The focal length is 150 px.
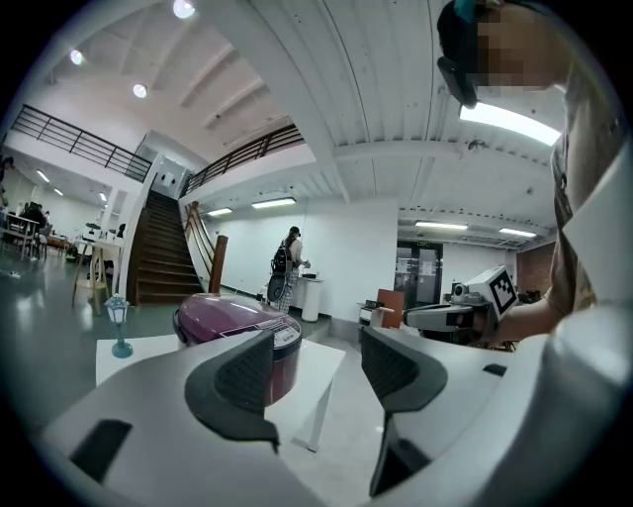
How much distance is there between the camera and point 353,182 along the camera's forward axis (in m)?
2.59

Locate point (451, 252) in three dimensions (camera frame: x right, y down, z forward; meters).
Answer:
(4.680, -0.130, 4.120)

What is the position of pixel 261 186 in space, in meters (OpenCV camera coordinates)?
(-1.214, -1.551, 3.070)

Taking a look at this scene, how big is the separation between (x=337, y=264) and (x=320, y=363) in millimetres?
2421

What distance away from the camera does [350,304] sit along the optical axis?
2.70 meters

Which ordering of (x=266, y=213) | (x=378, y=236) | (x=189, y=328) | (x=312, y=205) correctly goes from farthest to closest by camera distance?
1. (x=266, y=213)
2. (x=312, y=205)
3. (x=378, y=236)
4. (x=189, y=328)

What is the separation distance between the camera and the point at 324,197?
3.26 meters

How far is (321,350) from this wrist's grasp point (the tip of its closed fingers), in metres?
0.69

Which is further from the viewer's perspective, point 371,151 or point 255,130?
point 255,130

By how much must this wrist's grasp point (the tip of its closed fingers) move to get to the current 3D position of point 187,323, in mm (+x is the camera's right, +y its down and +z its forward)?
(-292, 96, 144)

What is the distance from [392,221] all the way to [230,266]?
174.10 inches

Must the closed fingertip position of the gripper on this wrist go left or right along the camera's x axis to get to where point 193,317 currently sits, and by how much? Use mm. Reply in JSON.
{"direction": "left", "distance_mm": 273}

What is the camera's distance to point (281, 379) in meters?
0.28

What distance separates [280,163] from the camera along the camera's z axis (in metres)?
2.17

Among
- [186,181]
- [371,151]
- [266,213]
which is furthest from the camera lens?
[186,181]

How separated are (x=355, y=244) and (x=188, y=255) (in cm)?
369.9

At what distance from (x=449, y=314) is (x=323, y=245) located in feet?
9.66

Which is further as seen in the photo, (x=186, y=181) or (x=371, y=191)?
(x=186, y=181)

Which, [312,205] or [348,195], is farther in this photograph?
[312,205]

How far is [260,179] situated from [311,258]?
6.046ft

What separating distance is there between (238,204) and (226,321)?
185.82 inches

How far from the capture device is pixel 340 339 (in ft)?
8.54

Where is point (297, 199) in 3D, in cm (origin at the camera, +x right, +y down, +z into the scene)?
(-45.9, -139.1, 354.5)

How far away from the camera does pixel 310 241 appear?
3.23 m

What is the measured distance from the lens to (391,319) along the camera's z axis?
226.6 centimetres

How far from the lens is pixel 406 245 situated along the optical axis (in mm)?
4840

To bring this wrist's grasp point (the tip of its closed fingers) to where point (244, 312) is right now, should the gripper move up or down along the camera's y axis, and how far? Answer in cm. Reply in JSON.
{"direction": "down", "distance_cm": 8.4}
